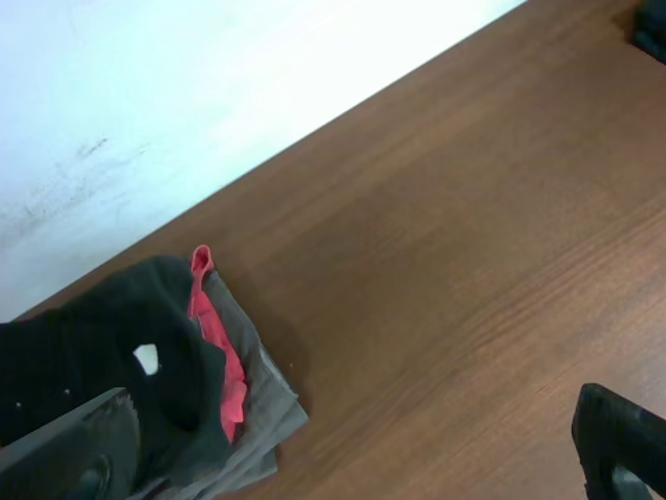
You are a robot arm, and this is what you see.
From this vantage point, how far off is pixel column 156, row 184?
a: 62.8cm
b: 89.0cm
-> a
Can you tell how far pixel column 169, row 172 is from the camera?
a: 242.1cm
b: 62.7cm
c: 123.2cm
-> b
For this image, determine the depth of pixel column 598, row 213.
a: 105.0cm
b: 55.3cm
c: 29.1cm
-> b
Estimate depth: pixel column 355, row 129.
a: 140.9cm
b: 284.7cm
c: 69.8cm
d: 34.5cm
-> c
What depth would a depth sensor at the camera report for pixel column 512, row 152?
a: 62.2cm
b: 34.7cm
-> a
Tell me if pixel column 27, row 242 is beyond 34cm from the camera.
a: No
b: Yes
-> b
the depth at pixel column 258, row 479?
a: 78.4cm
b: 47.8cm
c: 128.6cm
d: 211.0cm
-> b
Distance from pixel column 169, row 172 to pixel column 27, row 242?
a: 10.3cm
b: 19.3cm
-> b
